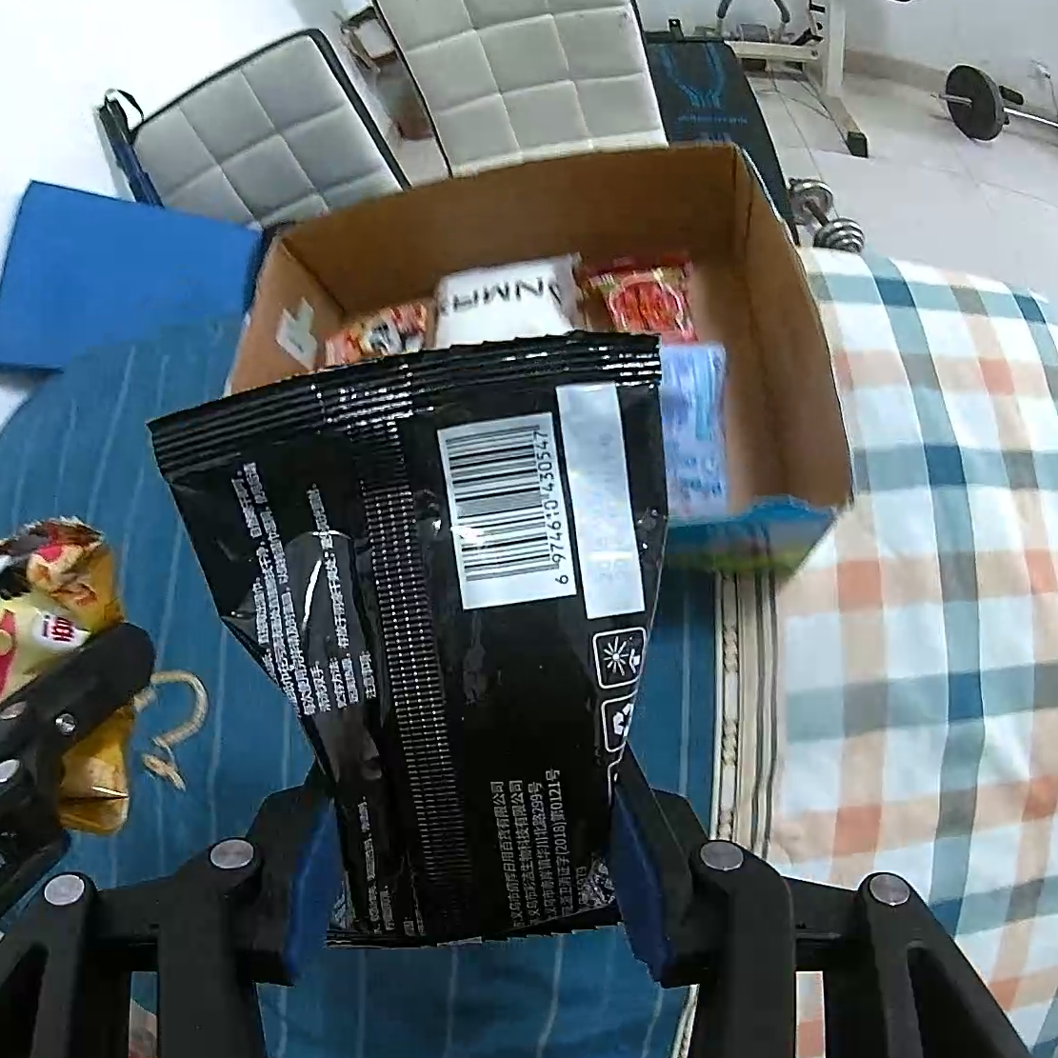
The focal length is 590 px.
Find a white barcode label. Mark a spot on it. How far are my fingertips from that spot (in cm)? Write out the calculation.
Where the fingertips would meet: at (462, 753), depth ≈ 12.9 cm
White barcode label: at (508, 509), depth ≈ 8.7 cm
Ahead = object depth - fingertip depth = 8.7 - 12.9 = -4.2 cm
Right of the fingertips ≈ 0.6 cm
Down from the fingertips ≈ -4.9 cm
Total distance = √(ahead² + right² + down²) = √((-4.2)² + 0.6² + (-4.9)²) = 6.5 cm
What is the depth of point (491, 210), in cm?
37.0
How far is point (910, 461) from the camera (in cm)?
31.5
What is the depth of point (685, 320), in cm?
35.9
